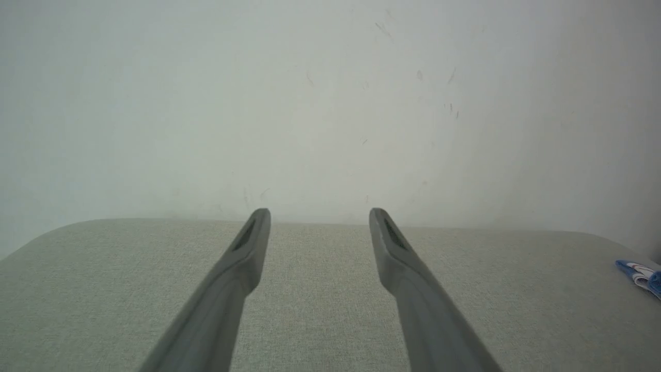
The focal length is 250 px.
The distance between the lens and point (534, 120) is 522 mm.
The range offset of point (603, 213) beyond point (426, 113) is 144 mm.
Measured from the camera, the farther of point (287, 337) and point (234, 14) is point (234, 14).
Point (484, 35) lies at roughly 450 mm from the camera.
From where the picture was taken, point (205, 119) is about 477 mm away.
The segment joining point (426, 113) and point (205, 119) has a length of 427 mm.
